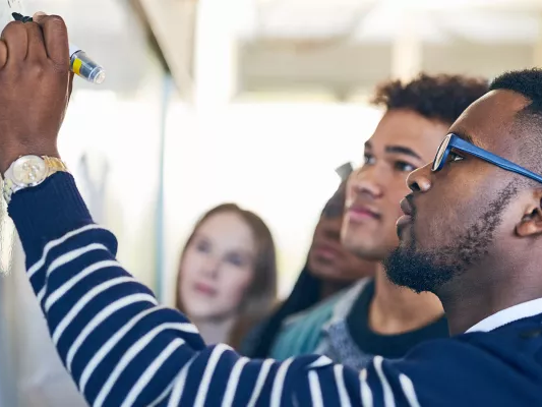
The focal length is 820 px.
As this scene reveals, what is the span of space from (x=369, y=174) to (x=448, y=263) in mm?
603

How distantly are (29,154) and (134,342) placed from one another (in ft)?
0.72

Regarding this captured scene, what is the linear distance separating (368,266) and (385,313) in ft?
1.03

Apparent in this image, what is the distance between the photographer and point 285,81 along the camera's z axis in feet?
19.4

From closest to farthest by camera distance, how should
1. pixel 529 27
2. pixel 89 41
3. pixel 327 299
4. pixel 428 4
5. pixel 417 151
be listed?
pixel 89 41 < pixel 417 151 < pixel 327 299 < pixel 428 4 < pixel 529 27

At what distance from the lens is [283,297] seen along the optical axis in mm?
2115

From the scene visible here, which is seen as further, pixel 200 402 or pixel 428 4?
pixel 428 4

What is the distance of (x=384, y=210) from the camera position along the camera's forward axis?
1.55 m

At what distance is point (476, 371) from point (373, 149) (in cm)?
80

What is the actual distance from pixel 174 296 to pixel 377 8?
8.77ft

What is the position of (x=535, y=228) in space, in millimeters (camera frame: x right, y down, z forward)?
(312, 29, 966)

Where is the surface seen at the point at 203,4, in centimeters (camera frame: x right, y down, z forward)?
(-23, -67, 276)

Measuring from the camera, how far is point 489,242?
0.98m

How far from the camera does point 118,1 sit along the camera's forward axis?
145cm

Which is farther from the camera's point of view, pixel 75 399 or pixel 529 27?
pixel 529 27

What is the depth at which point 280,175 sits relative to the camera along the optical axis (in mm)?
2584

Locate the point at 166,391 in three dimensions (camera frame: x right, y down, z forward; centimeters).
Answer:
(-11, 19, 83)

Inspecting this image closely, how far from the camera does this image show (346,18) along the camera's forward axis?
444cm

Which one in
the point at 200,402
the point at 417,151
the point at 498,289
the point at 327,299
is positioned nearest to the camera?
the point at 200,402

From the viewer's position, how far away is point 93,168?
1.28m

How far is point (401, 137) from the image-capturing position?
156cm

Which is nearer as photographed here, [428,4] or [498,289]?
[498,289]

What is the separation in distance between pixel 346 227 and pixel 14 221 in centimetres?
88
